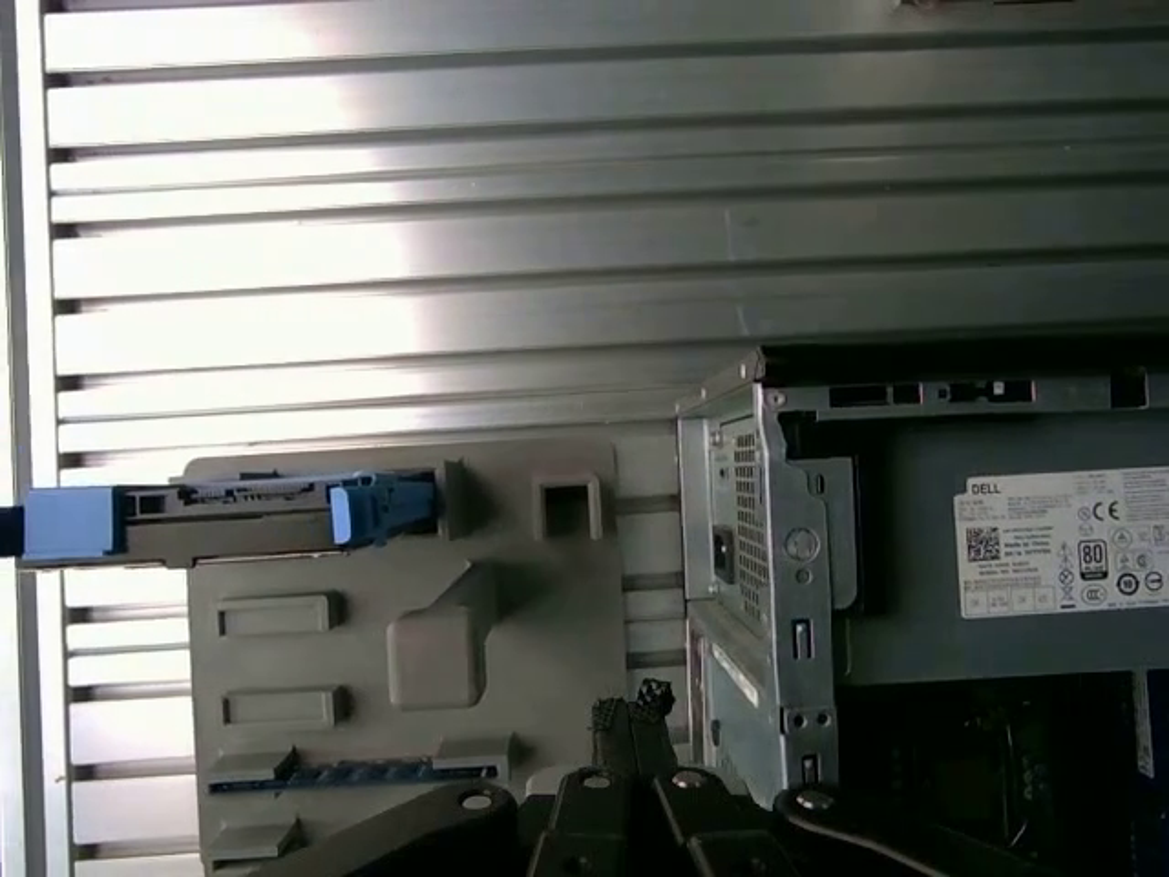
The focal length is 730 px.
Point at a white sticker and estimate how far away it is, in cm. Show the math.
Location: (1062, 539)
Endpoints: (1060, 474), (1068, 611)
Apparent size = sqrt((1068 - 1060)**2 + (611 - 474)**2) = 137 px
Actual size ~ 4.1 cm
Distance = focal length * actual size / apparent size = 730 * 4.1 / 137 = 21.8 cm
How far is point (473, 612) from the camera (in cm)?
23.3
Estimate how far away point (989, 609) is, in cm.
21.5
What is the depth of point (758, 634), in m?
0.266
